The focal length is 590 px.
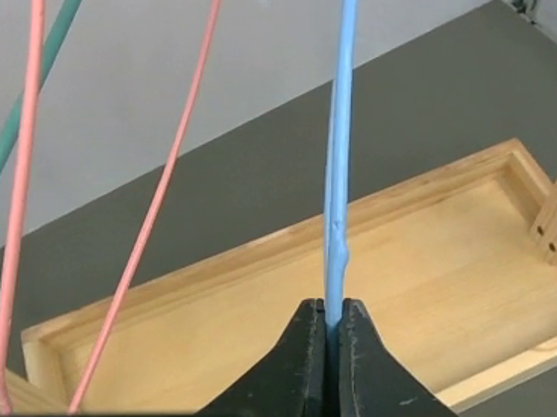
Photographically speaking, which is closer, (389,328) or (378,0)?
(389,328)

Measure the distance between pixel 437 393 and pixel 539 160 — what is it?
1.072 feet

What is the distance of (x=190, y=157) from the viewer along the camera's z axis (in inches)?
29.90

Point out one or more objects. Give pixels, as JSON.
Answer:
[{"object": "bare blue hanger", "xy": [340, 103]}]

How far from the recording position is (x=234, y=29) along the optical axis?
0.666 m

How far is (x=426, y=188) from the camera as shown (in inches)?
25.68

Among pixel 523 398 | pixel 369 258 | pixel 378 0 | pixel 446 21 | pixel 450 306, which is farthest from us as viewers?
pixel 446 21

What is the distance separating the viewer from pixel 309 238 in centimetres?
64.1

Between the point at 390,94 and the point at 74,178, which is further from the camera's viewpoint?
the point at 390,94

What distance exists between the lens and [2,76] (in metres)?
0.566

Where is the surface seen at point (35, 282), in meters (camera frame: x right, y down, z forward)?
(-0.274, 0.084, 0.684)

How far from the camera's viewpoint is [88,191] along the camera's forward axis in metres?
0.726

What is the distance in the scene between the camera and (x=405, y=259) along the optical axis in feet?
2.108

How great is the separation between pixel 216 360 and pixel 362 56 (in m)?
0.454

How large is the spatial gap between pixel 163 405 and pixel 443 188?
38.3cm

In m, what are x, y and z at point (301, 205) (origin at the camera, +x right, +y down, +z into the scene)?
(0.029, -0.003, 0.701)

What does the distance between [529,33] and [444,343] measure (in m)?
0.489

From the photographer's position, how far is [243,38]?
681 mm
